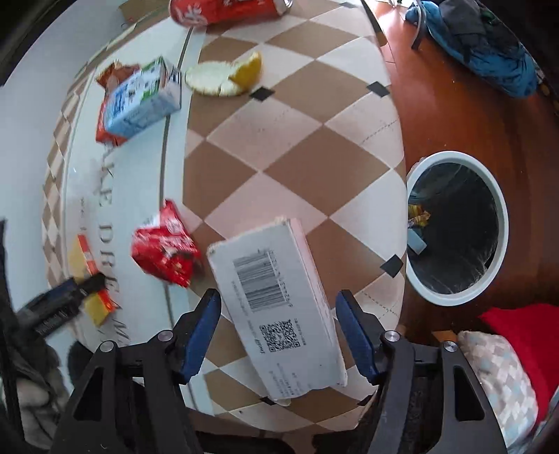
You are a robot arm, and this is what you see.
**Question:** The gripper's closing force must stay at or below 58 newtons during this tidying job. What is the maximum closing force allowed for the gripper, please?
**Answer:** 58 newtons

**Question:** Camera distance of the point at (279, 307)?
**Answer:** 122 mm

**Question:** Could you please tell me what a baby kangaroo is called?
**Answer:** A joey

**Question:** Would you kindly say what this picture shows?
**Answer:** It shows a black gripper over a table with a diamond-patterned cover, where a can and several packaged items are lying.

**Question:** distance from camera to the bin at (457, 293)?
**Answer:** 268 mm

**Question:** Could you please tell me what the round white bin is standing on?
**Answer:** The reddish-brown floor

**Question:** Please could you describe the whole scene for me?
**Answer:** A table with a brown and pale diamond-patterned cover holds a can, a shiny red packet, a small blue box and a few other items. Black gripper fingers reach in from the bottom of the view. To the right, a round white bin stands on a reddish-brown floor, with some fabric nearby.

